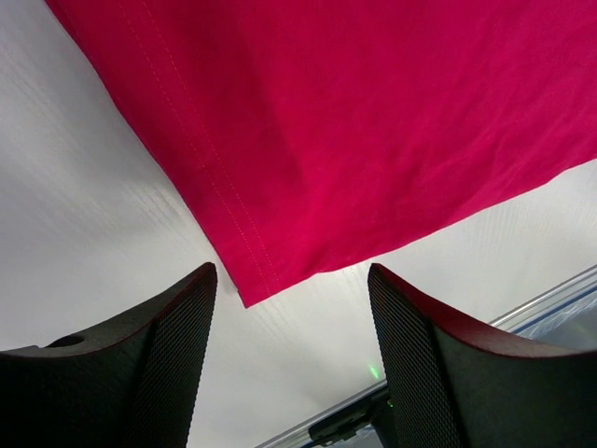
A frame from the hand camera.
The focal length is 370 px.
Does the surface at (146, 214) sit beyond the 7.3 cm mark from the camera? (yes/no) yes
